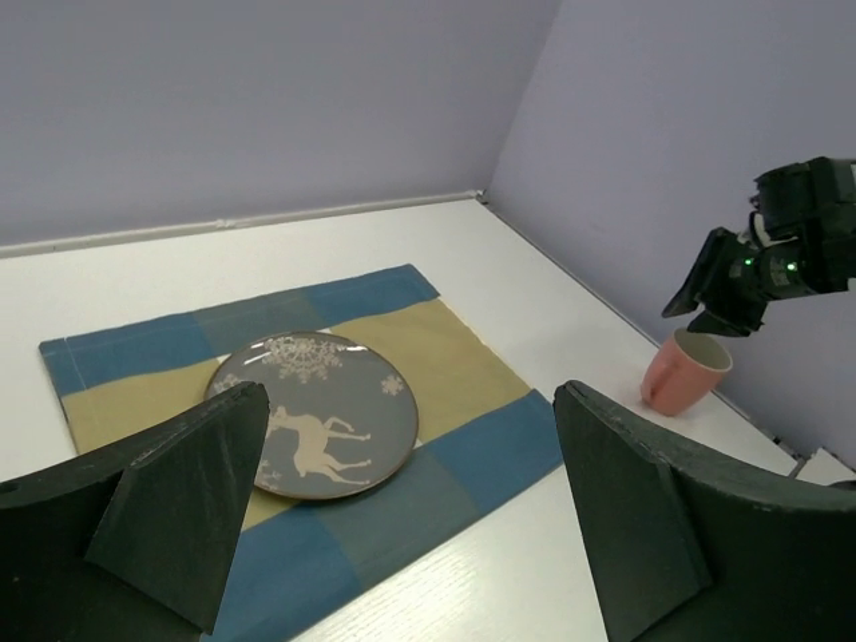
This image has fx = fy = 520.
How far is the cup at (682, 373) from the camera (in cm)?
61.2
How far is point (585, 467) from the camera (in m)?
0.123
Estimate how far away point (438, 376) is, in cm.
62.9
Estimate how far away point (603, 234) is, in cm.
91.3
